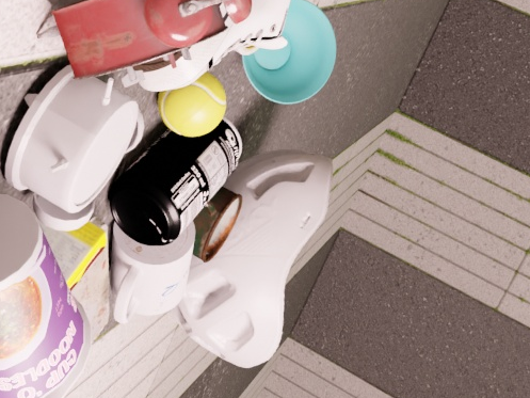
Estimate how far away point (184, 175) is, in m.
0.936
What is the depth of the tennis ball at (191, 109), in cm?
93.2
